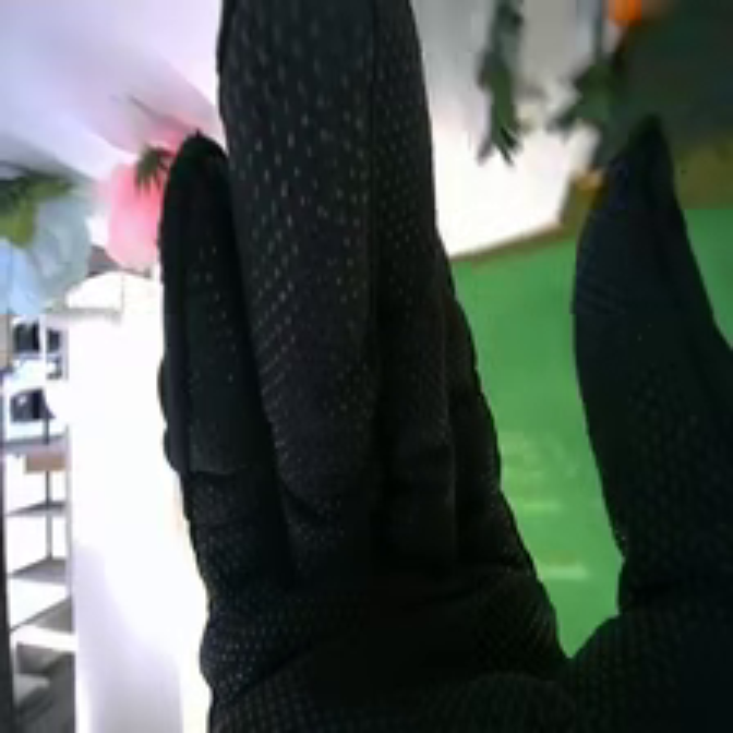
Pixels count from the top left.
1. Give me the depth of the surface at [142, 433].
269.6 cm
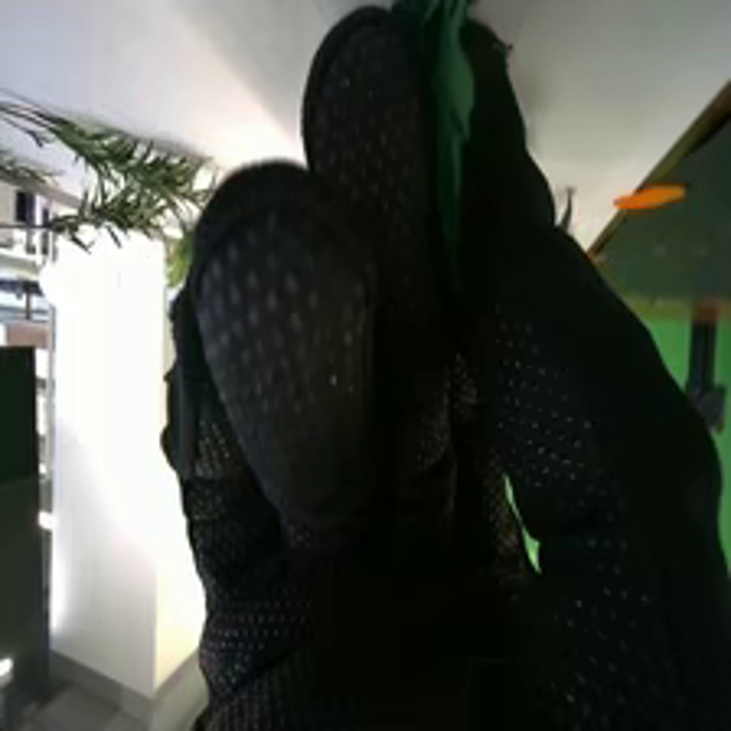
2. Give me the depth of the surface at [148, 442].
271.8 cm
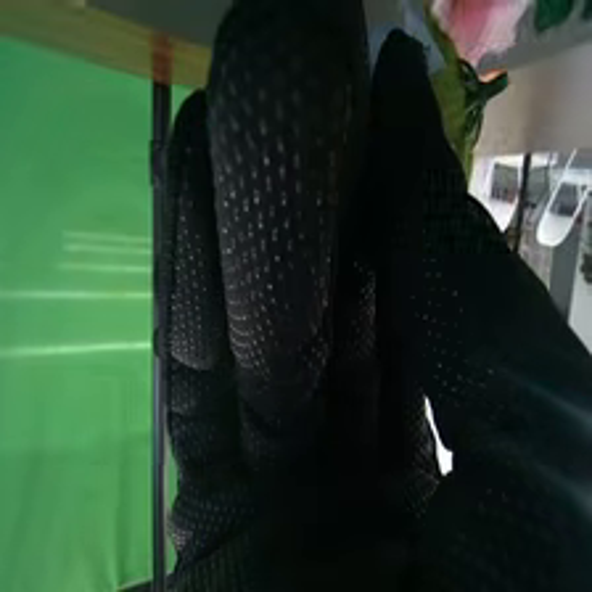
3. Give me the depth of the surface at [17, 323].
98.5 cm
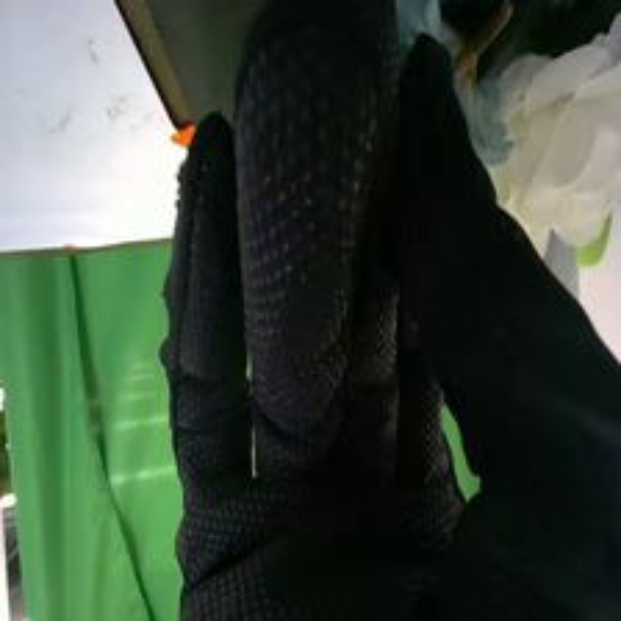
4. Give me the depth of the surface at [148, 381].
116.7 cm
